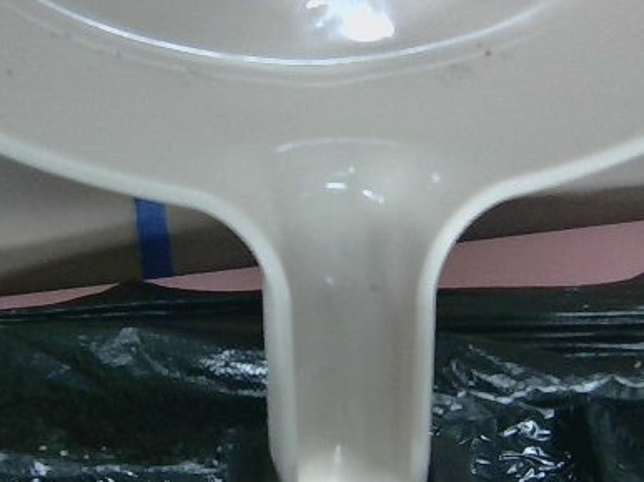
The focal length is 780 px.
How much distance lies between point 305,19 and point 192,309, point to point (cm)? Round it.
Answer:
10 centimetres
How far into the scene is point 192,309, counting from the camera (cm)? Round it.
Answer:
24 centimetres
Based on this photo, what's the distance between point 415,424 and point 358,40 (cm)? Round it.
Answer:
9 centimetres
Camera distance of point 616,12 (cm)? Round it.
Answer:
17 centimetres
